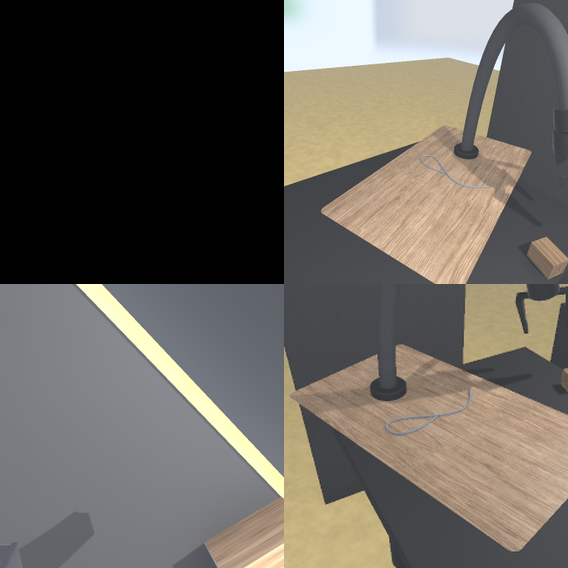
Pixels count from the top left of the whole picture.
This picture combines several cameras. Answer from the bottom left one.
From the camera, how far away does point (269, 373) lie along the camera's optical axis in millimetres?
475

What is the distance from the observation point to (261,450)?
0.978 metres

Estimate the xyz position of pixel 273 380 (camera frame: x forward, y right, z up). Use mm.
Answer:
(486, 164, 57)

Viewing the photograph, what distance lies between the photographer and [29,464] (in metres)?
0.229

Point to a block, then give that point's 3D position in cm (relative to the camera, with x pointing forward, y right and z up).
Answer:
(266, 558), at (21.8, 6.9, -7.4)

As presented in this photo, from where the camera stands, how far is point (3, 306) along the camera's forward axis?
21.1 centimetres

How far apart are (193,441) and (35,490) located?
0.098 metres

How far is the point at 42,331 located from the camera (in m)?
0.217

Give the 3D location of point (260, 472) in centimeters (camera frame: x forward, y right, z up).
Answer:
(103.0, 31.4, -12.3)

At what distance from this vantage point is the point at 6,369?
0.713 ft

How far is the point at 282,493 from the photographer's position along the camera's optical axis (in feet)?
3.453

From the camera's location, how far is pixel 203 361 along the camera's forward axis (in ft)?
2.323
